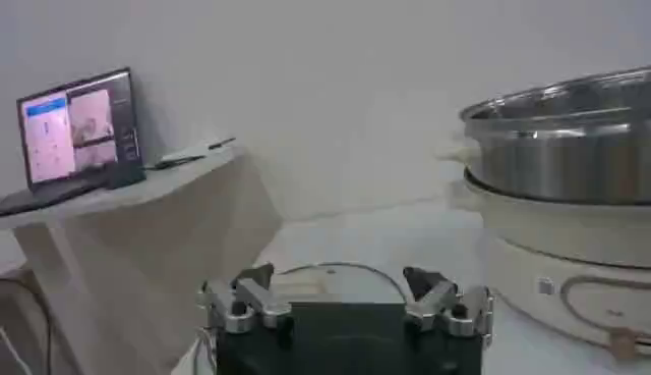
Estimate the real-world distance between the steamer @ <570, 154> and the laptop @ <82, 137>. Measure in millimetres.
1014 millimeters.
Please tell me the depth of the laptop @ <82, 137> as seen from the camera. Measure in millimetres.
858 millimeters.
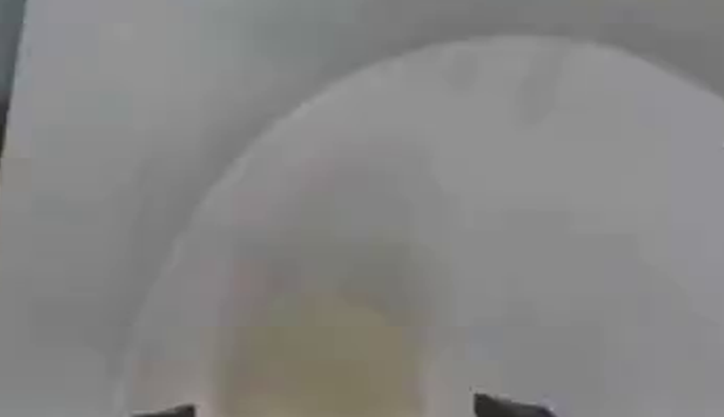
Estimate the real-world distance between the pale bun @ <323, 363> and pixel <293, 184>. Measure in millimetres.
70 millimeters.
Please tell me the depth of the pale bun @ <323, 363> as seen from the camera. Measure in millimetres.
264 millimeters.
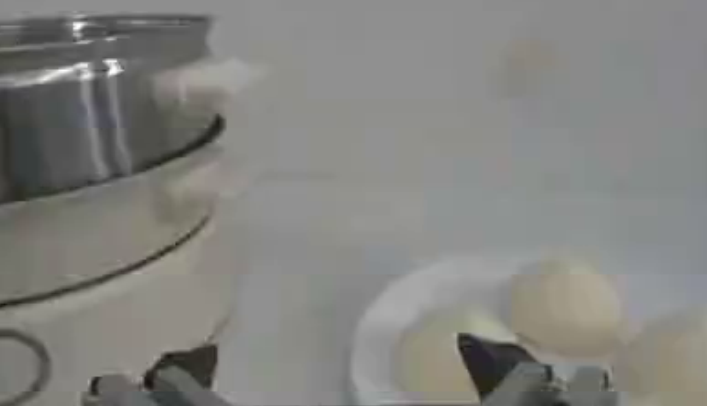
Estimate the real-world distance between pixel <583, 280> and pixel <21, 165>. Measure in millimetres.
374 millimeters.
Please tell me the depth of the plate @ <375, 346> as seen from the camera. Measure in millimetres.
381 millimeters.
